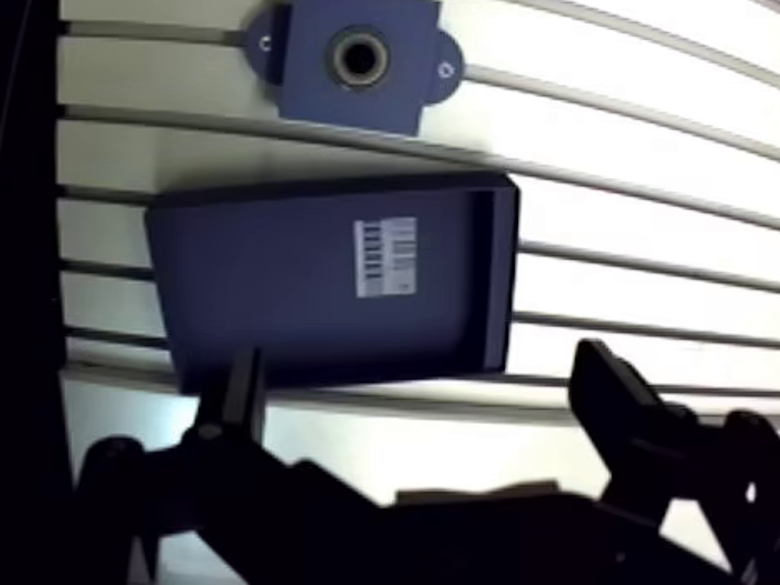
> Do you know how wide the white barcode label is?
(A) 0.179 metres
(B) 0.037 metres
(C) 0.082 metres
B
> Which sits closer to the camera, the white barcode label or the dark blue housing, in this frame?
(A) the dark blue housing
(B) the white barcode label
A
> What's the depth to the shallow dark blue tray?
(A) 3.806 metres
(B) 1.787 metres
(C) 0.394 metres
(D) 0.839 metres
C
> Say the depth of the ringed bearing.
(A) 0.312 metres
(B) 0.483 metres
A
